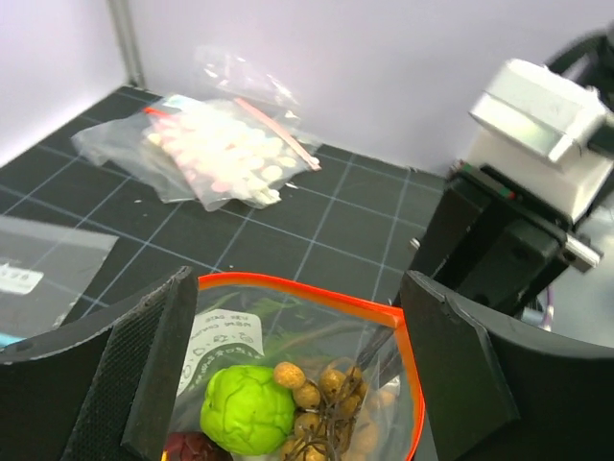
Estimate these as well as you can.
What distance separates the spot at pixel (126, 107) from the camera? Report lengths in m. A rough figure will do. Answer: around 0.75m
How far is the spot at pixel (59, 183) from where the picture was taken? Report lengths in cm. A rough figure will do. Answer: around 59cm
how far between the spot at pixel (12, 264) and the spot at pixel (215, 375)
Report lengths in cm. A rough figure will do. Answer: around 37cm
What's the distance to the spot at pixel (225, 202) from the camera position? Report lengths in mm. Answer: around 558mm
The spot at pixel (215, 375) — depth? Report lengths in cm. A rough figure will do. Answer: around 29cm
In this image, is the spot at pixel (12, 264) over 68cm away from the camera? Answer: no
